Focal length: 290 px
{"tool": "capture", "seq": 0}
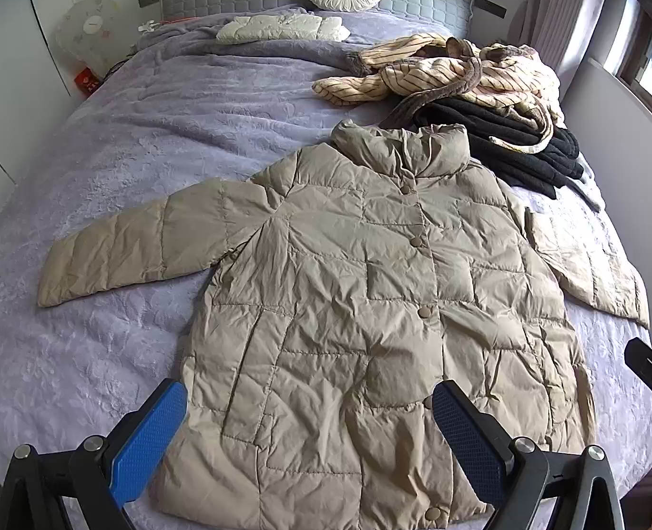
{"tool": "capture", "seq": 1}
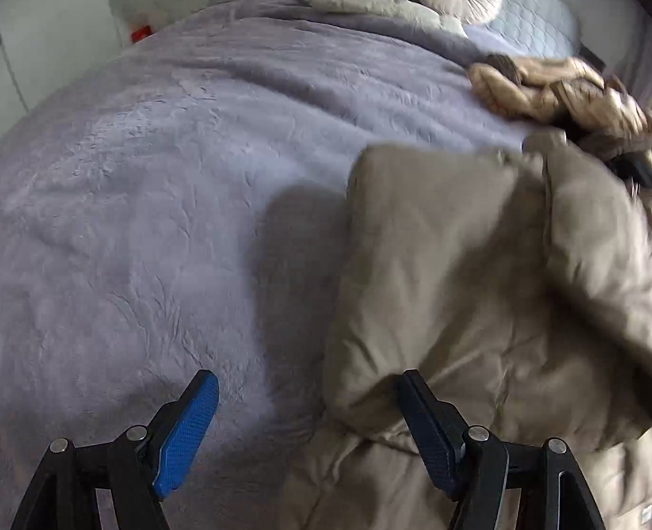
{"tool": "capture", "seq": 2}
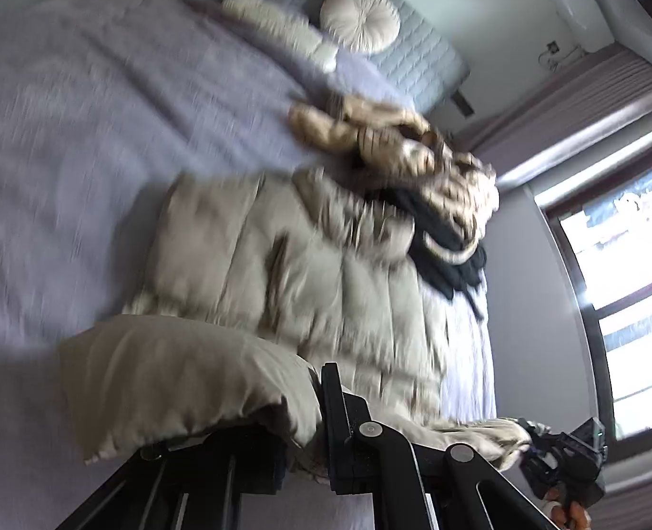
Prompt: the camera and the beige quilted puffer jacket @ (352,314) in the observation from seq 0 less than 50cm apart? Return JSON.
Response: {"result": true}

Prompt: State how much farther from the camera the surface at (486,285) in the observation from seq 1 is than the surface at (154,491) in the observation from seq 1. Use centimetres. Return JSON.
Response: {"result_cm": 8.7}

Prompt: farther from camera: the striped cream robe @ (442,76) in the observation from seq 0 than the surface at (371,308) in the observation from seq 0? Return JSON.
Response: {"result": true}

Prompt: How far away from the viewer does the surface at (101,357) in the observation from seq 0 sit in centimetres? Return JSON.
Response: {"result_cm": 29.4}

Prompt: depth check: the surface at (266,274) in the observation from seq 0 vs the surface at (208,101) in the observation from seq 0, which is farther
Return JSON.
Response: {"result": "surface at (208,101) in the observation from seq 0"}

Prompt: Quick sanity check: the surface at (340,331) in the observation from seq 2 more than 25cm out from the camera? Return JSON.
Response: {"result": true}

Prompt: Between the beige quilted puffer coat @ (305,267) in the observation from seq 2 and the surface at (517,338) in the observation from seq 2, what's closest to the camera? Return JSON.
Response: {"result": "beige quilted puffer coat @ (305,267) in the observation from seq 2"}

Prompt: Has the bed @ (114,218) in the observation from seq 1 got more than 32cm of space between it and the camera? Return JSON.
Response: {"result": false}

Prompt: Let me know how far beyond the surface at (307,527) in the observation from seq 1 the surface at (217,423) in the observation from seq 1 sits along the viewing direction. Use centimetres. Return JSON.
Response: {"result_cm": 3.7}

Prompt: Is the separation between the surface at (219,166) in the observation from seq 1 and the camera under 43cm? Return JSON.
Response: {"result": true}

